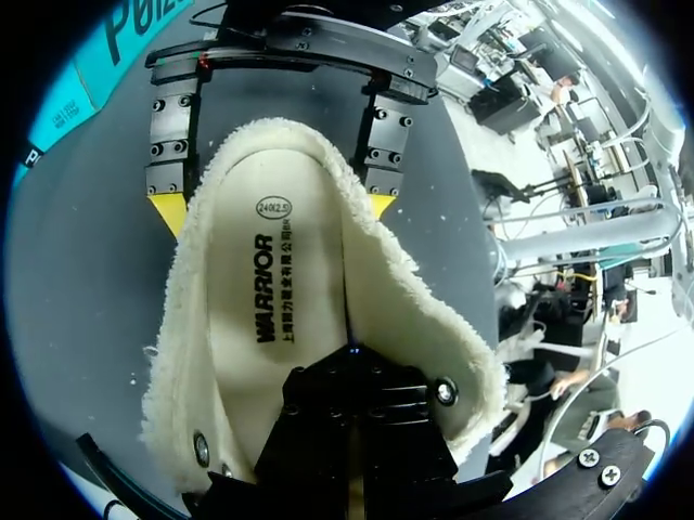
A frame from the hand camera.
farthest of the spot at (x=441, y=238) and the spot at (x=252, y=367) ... the spot at (x=441, y=238)
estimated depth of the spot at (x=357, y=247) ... 98 mm
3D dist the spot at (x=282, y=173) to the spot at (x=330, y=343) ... 87 mm
